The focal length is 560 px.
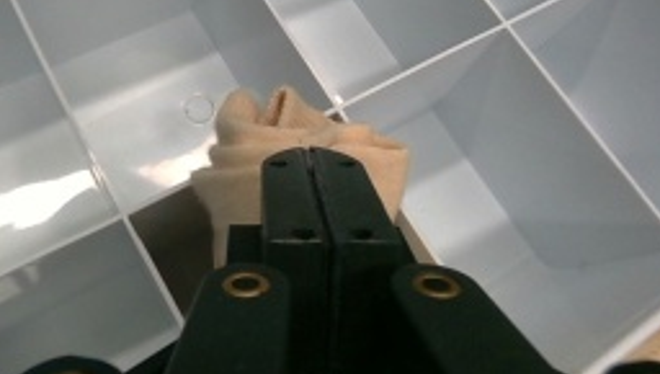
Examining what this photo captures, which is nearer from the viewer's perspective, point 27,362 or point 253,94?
point 27,362

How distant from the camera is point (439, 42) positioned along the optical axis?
0.198m

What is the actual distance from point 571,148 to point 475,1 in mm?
52

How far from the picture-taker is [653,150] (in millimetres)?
215

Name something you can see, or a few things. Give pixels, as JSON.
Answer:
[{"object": "cloth", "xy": [248, 163]}]

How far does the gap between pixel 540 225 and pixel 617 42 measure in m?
0.073

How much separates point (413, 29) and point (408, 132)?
38 mm

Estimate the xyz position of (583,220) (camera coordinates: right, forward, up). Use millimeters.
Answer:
(77, 183, -10)

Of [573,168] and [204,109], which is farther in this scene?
[204,109]

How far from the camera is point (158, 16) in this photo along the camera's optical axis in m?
0.199

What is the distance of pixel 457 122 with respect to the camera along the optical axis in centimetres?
21.1

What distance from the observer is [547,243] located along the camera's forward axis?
202 millimetres

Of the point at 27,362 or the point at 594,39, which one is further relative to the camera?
the point at 594,39

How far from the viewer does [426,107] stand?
0.688 feet

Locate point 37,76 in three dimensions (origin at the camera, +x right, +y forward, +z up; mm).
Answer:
(-104, 185, 39)

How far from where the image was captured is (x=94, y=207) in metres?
0.176

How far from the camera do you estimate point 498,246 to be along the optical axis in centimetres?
20.8

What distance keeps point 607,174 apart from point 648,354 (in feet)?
0.276
